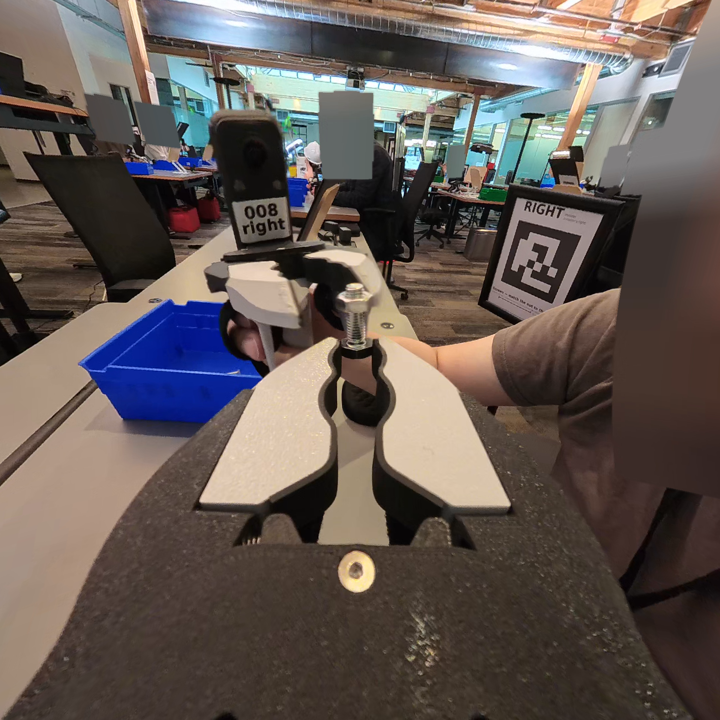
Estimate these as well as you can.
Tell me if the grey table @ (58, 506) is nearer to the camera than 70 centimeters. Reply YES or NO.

YES

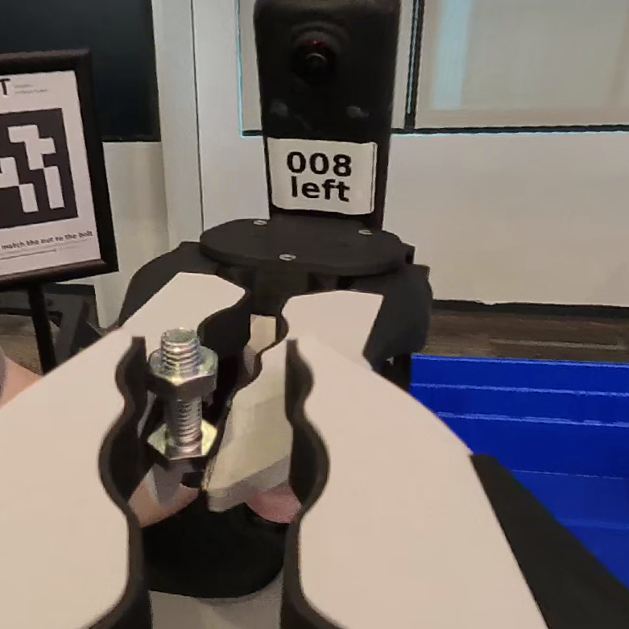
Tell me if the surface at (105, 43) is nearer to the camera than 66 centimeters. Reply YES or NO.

NO

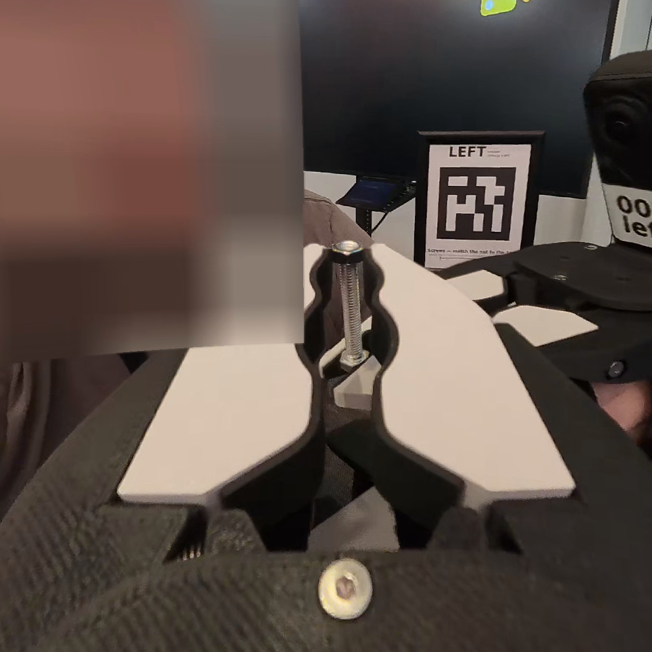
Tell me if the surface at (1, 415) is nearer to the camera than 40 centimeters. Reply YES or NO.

YES

